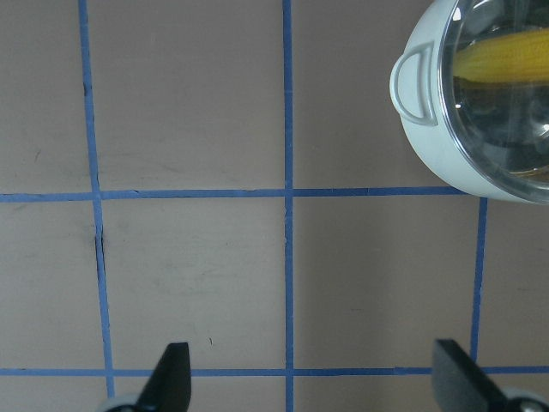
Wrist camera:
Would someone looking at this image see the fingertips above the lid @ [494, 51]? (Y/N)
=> N.
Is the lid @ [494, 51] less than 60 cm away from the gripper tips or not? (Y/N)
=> Y
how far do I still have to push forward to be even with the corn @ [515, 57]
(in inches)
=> Still 9.3 in.
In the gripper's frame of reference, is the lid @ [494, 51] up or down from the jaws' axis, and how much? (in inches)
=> In the end effector's frame, the vertical correction needed to align with the lid @ [494, 51] is 7.2 in up.
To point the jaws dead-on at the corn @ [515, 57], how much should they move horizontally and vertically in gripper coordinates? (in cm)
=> Go 21.7 cm to the right and 17.7 cm up.
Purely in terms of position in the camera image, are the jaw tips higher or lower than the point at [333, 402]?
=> In the camera image, the jaw tips appear higher than the point at [333, 402].
